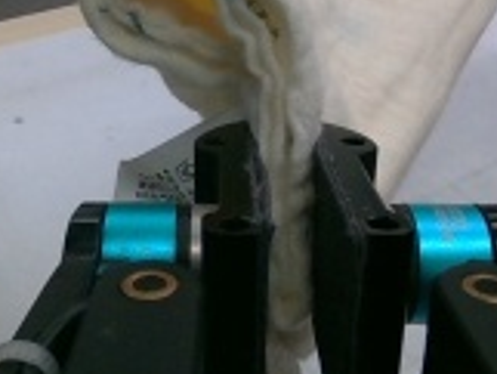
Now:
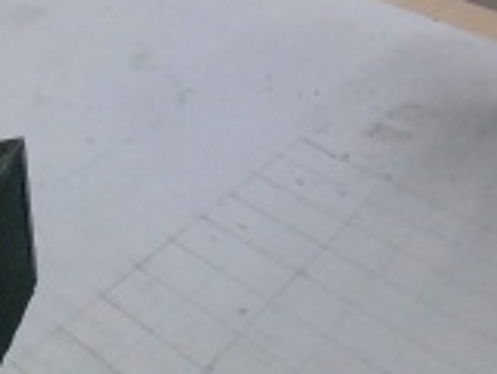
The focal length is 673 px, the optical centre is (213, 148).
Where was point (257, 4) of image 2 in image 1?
out of view
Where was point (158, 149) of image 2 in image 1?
[485, 105]
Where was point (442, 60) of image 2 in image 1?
out of view
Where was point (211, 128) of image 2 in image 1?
out of view
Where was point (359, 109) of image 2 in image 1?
out of view
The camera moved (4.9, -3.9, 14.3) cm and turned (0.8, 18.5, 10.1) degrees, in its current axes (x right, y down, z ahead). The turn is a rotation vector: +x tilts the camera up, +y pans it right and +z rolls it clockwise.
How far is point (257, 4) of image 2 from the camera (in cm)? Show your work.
Match in image 1: out of view, so can't triangulate
Estimated depth: about 46.6 cm
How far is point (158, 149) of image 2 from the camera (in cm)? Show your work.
Match in image 1: (485, 105)
Lens distortion: small
With the camera's turn undone = (485, 105) rotated by (-0.8, -18.5, -10.1) degrees = (245, 92)
Shift in x = 245 - 158 = 87 px
Pixels from centre = 245 - 213 = 32 px
Depth = (focal length * move right - pixels from centre * move ahead) / shift = (673 * 4.9 - 32 * 14.3) / 87 = (3297.7 - 457.6) / 87 = 2840.1 / 87 = 32.6 cm
